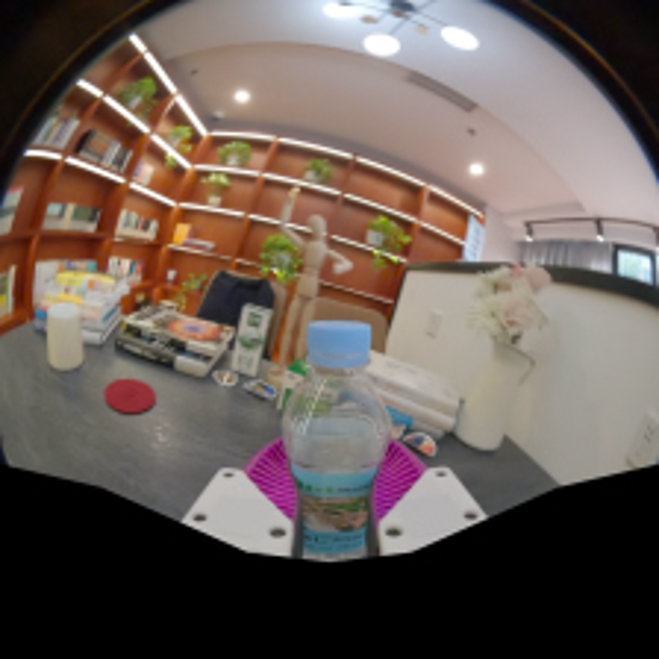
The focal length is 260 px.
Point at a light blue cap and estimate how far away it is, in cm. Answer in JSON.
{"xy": [339, 345], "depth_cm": 9.6}
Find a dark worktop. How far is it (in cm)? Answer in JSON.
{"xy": [133, 442], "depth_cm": 19.9}
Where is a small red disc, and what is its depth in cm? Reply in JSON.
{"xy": [130, 395], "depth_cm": 26.9}
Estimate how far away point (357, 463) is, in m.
0.092
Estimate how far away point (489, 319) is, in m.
0.393
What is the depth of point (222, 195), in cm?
216.8
